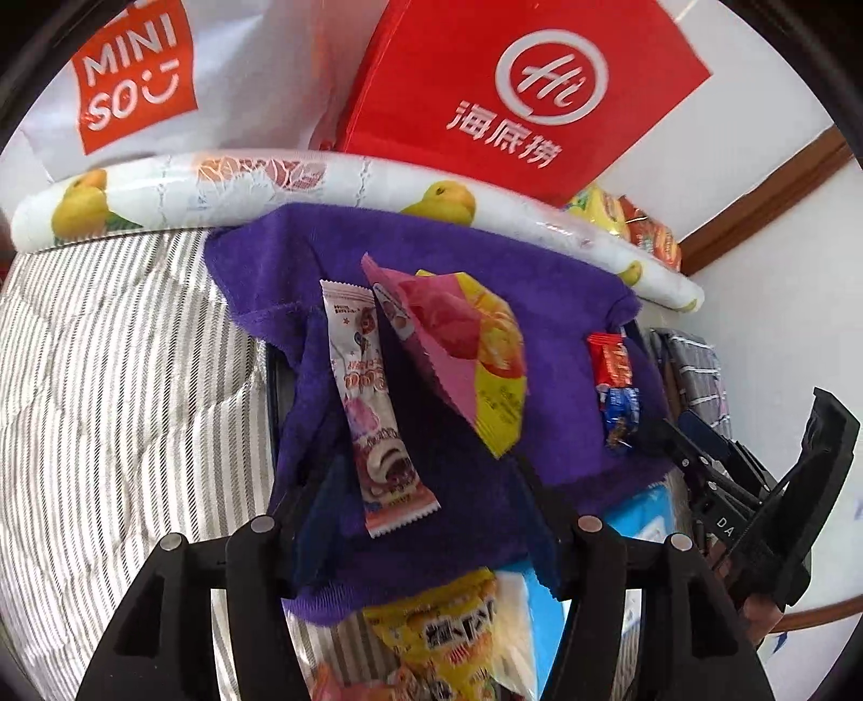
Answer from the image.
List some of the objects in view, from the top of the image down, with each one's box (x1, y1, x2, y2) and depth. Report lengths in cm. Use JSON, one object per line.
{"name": "yellow snack bag", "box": [563, 183, 631, 243], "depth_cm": 32.0}
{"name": "purple towel", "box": [205, 204, 671, 624], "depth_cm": 14.6}
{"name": "pink yellow snack bag", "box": [361, 254, 526, 458], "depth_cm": 14.6}
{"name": "pink snack bar wrapper", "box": [320, 280, 440, 538], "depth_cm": 15.1}
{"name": "gray plaid cloth", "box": [649, 328, 732, 439], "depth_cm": 31.9}
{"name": "red blue candy wrapper", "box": [587, 333, 640, 452], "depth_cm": 24.3}
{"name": "blue white package", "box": [503, 484, 674, 696], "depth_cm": 16.7}
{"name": "yellow snack bag", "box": [363, 568, 496, 701], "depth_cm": 11.9}

